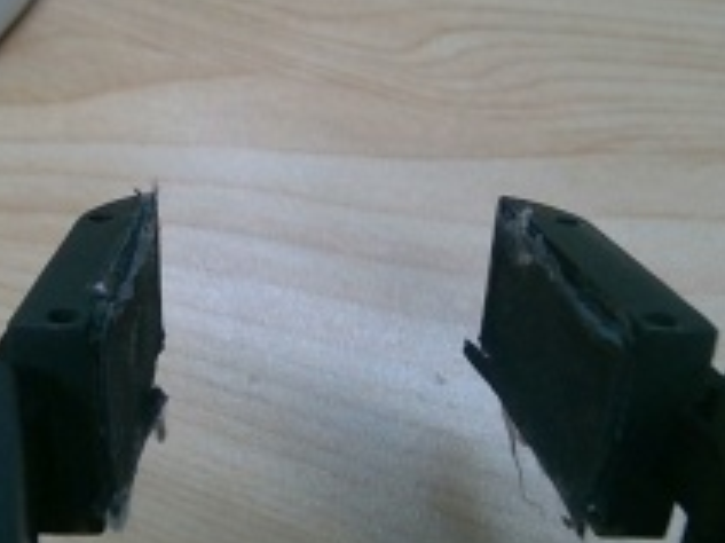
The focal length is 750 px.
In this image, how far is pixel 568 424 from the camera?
8.7 cm

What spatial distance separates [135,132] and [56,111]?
0.86 inches

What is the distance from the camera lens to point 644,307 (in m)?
0.08

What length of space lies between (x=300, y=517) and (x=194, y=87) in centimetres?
10.1

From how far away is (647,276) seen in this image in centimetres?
8.5

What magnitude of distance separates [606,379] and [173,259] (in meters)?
0.10

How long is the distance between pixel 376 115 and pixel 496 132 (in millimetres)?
26

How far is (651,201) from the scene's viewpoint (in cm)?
15.7

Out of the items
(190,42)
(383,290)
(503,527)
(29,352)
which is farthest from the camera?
(190,42)

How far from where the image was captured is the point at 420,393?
0.449 feet

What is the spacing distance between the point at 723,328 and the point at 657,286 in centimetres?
6.9

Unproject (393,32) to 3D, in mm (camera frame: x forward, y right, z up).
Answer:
(180, 7, 58)

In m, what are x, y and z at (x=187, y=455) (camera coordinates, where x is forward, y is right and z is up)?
(0.131, -0.031, -0.032)

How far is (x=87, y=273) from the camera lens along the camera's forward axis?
0.264 ft

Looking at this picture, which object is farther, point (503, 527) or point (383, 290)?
point (383, 290)

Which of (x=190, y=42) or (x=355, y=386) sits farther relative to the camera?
(x=190, y=42)

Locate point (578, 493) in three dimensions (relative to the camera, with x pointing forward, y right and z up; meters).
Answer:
(0.085, 0.023, -0.024)

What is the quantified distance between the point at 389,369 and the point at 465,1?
98 mm

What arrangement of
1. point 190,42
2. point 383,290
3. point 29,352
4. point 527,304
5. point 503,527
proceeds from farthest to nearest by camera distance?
point 190,42 > point 383,290 > point 503,527 > point 527,304 > point 29,352

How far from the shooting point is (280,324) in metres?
0.14

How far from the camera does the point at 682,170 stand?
160 millimetres

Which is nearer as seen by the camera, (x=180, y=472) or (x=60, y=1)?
(x=180, y=472)

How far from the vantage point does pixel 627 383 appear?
0.08 m
